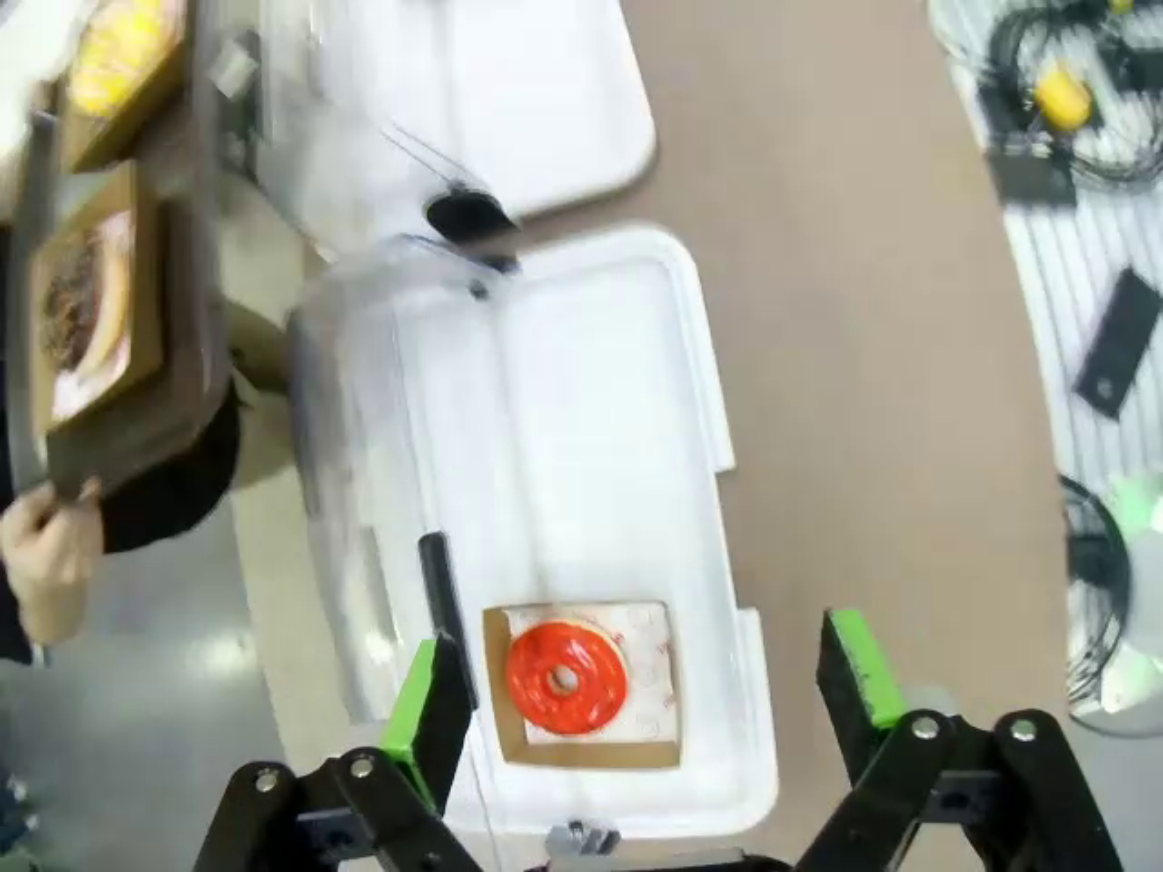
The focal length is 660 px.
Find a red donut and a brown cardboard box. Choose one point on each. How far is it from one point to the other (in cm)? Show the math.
Red donut: pixel (567, 680), depth ≈ 47.5 cm
Brown cardboard box: pixel (571, 754), depth ≈ 47.4 cm
Difference across the image ≈ 6.4 cm
Depth difference = 47.5 − 47.4 = 0.1 cm
Total distance = √(difference across the image² + depth difference²) = √(6.4² + 0.1²) = 6.4 cm
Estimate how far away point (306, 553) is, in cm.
58.0
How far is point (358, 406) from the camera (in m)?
0.348
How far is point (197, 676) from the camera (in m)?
1.786
